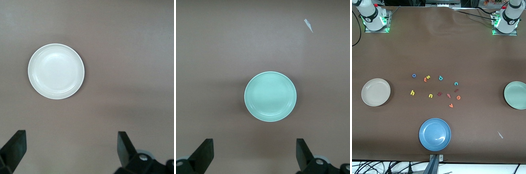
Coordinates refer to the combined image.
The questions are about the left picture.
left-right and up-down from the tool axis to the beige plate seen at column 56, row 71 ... Left 85 millimetres; up 36 millimetres
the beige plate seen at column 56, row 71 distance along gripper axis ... 413 millimetres
